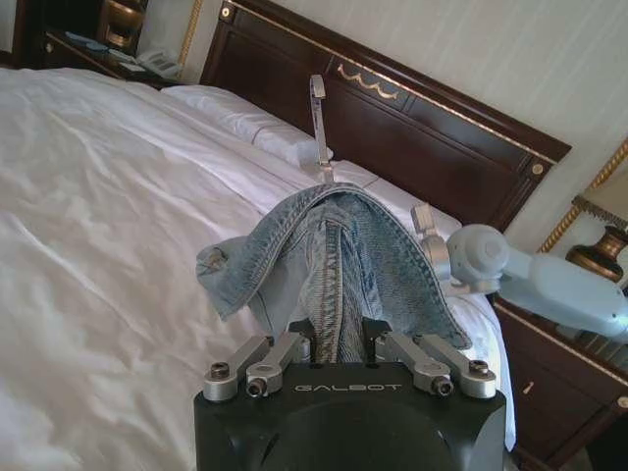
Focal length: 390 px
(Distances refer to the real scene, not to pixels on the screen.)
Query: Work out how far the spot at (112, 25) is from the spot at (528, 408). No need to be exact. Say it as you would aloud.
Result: two hundred ninety centimetres
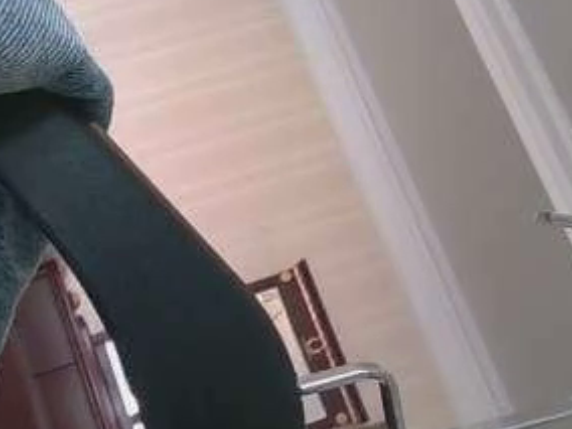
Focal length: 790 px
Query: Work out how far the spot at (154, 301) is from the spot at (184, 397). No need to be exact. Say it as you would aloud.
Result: two centimetres
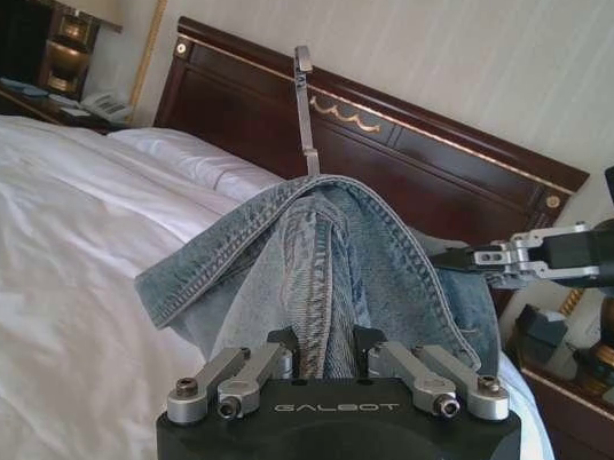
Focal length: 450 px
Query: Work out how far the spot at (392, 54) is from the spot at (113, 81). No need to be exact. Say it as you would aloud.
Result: one hundred fifty-one centimetres
